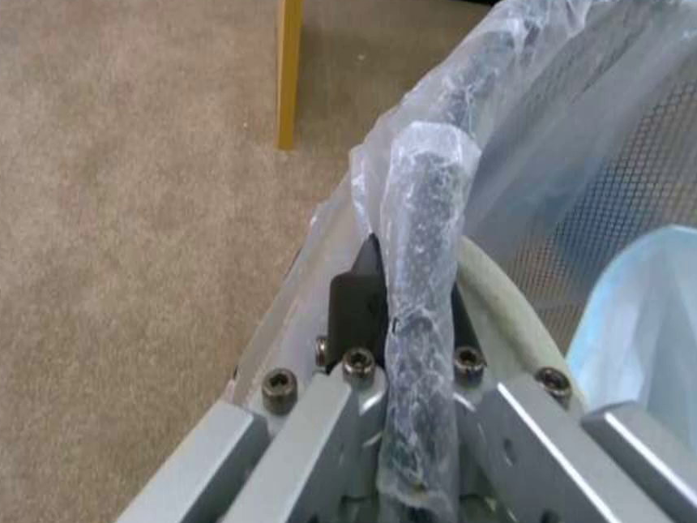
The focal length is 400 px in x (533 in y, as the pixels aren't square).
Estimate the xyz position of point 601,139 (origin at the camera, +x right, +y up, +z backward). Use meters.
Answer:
(0.105, 0.038, -0.162)

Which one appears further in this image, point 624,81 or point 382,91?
point 382,91

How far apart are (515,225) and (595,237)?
42 millimetres

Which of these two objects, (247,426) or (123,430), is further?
(123,430)

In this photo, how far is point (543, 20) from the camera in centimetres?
11.6

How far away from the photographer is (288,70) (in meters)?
0.602

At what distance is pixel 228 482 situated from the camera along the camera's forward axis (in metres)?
0.074

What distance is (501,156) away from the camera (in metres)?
0.144

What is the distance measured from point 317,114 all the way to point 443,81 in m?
0.666

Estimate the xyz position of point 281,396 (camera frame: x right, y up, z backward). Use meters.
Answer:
(-0.016, -0.024, -0.095)

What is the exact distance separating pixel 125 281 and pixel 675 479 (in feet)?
1.776

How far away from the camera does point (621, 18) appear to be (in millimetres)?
129

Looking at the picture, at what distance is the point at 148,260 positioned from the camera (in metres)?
0.513

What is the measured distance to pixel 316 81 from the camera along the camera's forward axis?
0.816 m

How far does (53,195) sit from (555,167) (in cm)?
62.3

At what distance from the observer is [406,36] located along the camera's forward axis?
39.71 inches

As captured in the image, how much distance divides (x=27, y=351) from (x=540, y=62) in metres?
0.522

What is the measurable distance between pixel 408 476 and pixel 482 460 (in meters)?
0.017

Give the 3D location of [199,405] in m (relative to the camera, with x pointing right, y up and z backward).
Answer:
(-0.162, -0.118, -0.427)

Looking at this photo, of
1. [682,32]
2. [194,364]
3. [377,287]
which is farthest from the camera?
[194,364]

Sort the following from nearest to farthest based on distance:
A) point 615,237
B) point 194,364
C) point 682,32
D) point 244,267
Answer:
point 682,32, point 615,237, point 194,364, point 244,267

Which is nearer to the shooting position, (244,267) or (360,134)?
(244,267)

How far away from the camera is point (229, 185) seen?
2.002 ft
